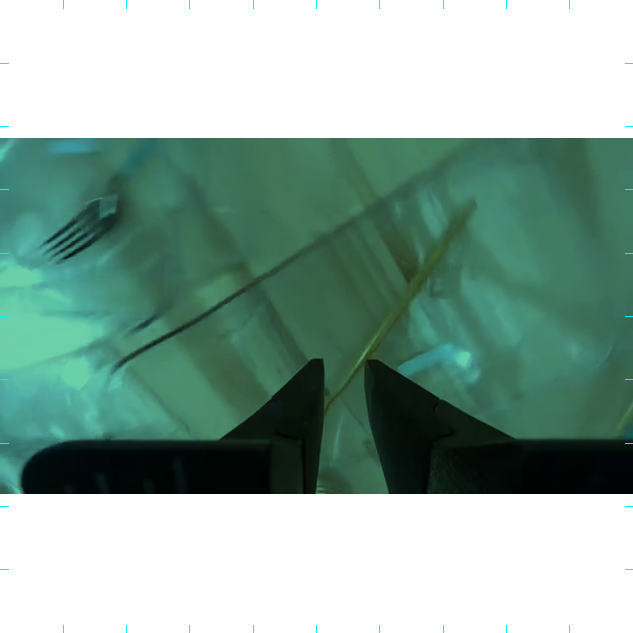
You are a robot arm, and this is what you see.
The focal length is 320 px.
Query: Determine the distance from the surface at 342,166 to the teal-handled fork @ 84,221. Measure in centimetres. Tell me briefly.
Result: From the surface at 342,166 to the teal-handled fork @ 84,221 it is 19.6 cm.
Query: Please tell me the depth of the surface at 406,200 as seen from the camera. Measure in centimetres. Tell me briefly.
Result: The surface at 406,200 lies at roughly 19.4 cm from the camera.
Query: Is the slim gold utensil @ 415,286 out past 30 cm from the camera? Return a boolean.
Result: false
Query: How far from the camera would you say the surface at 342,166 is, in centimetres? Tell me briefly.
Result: In this image, the depth of the surface at 342,166 is roughly 19.5 cm.
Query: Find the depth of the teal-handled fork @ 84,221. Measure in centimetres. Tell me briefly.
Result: Relative to the camera, the teal-handled fork @ 84,221 sits at a depth of 23.8 cm.
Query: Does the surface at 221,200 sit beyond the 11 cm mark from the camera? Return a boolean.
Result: true
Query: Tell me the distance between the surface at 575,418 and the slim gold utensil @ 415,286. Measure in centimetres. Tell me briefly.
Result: Between the surface at 575,418 and the slim gold utensil @ 415,286, the distance is 14.0 cm.
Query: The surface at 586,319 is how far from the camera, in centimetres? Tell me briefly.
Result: The z-distance from the camera to the surface at 586,319 is 19.4 cm.
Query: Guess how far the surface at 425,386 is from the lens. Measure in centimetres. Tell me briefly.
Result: The surface at 425,386 lies at roughly 22.5 cm from the camera.
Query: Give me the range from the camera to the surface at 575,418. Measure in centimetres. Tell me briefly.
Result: Along the camera's viewing axis, the surface at 575,418 is 21.2 cm out.
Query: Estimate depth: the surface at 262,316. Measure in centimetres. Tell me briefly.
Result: The distance between the lens and the surface at 262,316 is 23.3 cm.
